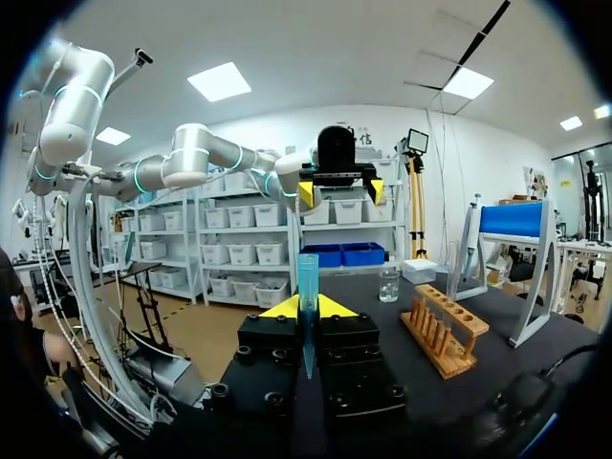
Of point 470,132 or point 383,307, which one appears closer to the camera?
point 383,307

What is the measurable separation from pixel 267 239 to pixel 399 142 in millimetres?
1941

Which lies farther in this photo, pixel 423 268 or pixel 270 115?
pixel 270 115

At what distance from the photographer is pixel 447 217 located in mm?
2358

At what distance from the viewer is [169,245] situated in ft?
8.856

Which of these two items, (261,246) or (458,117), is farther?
(458,117)

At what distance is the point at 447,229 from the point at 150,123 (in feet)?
15.760

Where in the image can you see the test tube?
(306, 288)

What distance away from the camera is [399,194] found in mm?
2084

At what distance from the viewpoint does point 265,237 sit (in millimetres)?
2534

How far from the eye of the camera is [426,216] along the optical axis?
7.842ft

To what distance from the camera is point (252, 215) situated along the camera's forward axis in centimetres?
219.0

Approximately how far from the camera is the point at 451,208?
2.352 m

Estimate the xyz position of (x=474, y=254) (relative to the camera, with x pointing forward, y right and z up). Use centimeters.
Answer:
(225.7, 247.6, -47.5)

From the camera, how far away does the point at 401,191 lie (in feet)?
6.682

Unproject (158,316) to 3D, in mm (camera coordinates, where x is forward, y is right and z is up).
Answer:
(1082, -1152, -711)

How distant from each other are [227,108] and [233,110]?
11.6cm

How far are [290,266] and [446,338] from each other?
1.896m
